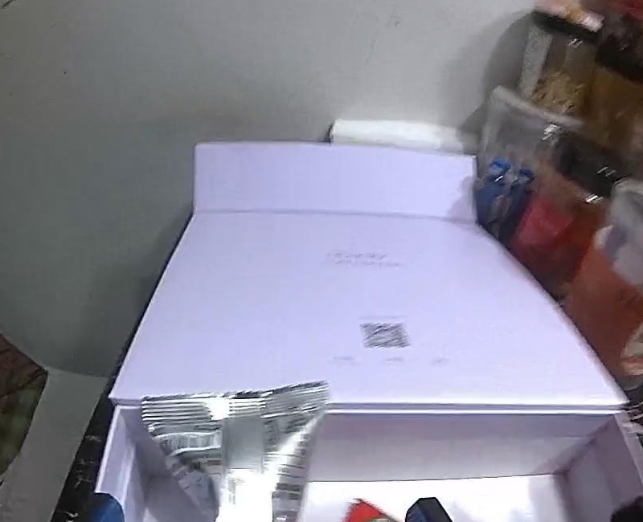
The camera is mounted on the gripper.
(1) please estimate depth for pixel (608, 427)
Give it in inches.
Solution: 7.6
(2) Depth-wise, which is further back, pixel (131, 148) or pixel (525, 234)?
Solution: pixel (131, 148)
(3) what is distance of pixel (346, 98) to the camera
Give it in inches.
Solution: 17.0
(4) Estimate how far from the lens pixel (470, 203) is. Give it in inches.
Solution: 15.5
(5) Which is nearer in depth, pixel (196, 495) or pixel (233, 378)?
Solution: pixel (196, 495)
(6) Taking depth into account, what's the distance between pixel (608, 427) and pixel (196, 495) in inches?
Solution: 7.2
